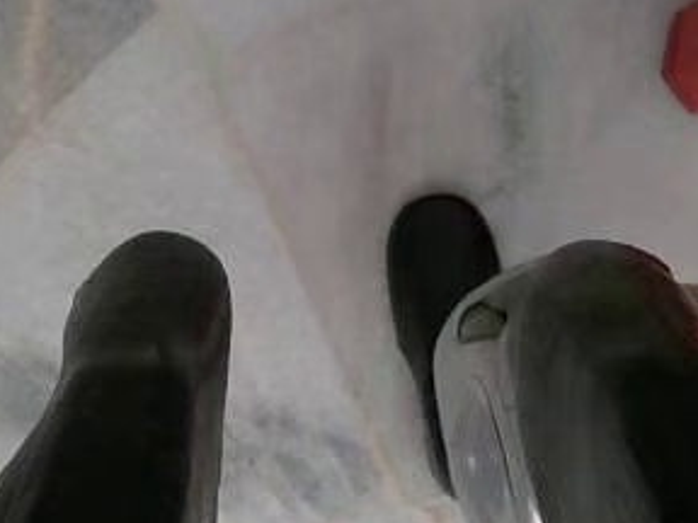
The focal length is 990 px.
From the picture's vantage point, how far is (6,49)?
0.627 meters

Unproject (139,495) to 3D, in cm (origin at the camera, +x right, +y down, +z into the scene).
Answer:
(-1.4, 1.5, 6.2)

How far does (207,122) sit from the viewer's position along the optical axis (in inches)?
24.79

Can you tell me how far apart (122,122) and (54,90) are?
0.049 metres

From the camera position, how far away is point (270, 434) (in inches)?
25.69

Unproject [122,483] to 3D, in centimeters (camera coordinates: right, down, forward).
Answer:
(-1.5, 1.4, 6.3)

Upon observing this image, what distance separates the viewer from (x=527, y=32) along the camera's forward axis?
618 mm

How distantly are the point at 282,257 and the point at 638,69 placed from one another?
0.253 m

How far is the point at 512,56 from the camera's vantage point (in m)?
0.620

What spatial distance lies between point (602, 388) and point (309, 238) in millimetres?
559

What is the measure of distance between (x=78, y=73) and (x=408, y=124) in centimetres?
21.5

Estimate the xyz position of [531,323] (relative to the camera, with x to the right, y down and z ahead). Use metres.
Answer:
(0.018, 0.006, 0.100)

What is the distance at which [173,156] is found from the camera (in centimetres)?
63.3

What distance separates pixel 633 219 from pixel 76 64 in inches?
14.57

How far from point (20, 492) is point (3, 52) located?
61.8cm

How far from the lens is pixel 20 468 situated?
2.60 inches

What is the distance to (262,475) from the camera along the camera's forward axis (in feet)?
2.152

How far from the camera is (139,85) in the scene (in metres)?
0.628
